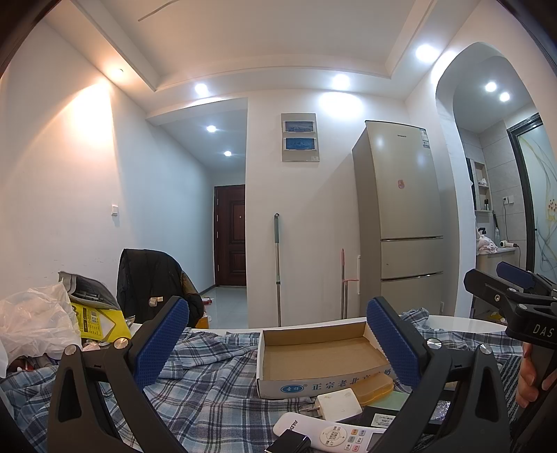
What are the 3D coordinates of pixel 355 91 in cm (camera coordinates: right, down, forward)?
(81.0, -149.4, 175.7)

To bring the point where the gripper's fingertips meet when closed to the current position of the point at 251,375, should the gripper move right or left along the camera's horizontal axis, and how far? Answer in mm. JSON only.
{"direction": "left", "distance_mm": 47}

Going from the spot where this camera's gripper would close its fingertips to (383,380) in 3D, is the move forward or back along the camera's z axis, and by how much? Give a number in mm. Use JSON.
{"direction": "forward", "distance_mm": 89}

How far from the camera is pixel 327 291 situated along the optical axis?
1.68 meters

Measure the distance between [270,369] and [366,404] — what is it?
183mm

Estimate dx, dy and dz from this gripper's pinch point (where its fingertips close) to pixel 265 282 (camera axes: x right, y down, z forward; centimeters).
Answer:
(-10.1, 34.6, 158.8)

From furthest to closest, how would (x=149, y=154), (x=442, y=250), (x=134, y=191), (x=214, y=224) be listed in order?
(x=214, y=224) > (x=149, y=154) > (x=134, y=191) > (x=442, y=250)

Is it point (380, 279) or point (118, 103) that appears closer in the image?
point (380, 279)

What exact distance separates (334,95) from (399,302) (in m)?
1.95

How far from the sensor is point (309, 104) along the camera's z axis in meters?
1.78

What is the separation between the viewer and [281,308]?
1690mm

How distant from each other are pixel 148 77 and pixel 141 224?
63.02 inches

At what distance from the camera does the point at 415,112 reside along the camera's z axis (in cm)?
159.0

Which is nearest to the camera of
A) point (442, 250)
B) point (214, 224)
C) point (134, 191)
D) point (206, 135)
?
point (442, 250)

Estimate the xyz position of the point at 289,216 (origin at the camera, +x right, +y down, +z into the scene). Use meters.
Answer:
(0.092, -0.154, 1.749)

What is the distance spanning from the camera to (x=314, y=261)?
171.0 centimetres

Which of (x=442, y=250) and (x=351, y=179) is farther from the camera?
(x=351, y=179)

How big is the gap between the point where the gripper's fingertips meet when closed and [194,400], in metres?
0.25

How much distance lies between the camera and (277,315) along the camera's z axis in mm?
1687

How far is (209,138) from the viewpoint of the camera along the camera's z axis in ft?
9.28

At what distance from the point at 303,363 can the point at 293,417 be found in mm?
156

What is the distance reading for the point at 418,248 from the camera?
1.18m

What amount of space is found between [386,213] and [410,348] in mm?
1321

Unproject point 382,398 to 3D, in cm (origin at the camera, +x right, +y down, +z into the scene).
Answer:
(14.1, 22.0, 20.0)

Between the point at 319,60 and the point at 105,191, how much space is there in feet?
7.53

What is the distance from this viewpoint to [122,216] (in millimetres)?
1722
